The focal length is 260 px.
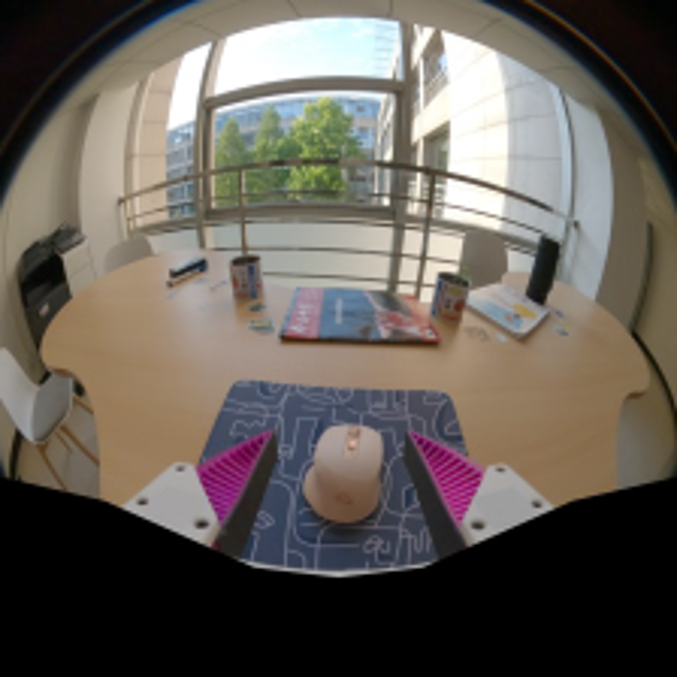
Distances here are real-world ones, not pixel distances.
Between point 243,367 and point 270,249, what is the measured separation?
1.640 m

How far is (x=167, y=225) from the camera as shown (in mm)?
1843

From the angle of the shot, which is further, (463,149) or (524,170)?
(524,170)

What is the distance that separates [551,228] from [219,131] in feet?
9.583

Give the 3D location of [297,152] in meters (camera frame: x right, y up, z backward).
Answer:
(-0.290, 1.304, -1.512)

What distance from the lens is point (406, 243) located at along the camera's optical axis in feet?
5.858

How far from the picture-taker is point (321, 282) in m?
2.006

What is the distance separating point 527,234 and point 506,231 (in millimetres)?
244

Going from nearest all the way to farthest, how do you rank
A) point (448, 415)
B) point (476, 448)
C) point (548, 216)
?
point (476, 448)
point (448, 415)
point (548, 216)

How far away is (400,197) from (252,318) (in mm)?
1543

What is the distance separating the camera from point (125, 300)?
1.883ft

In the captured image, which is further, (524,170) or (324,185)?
(524,170)

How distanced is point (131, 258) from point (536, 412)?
1.785 metres

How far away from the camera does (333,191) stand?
65.63 inches

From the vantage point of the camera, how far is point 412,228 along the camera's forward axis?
1701 millimetres

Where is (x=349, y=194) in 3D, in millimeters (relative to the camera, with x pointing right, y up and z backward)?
(72, 1004, -1672)

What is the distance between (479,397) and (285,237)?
180.0cm

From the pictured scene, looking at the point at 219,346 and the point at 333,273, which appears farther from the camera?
the point at 333,273

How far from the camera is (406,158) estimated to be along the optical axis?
1435 millimetres

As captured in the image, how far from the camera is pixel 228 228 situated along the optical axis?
184.8 centimetres

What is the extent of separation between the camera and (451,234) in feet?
5.565

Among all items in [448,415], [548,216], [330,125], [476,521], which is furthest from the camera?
[548,216]

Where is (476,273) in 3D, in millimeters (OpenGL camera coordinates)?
(755, 354, -1290)
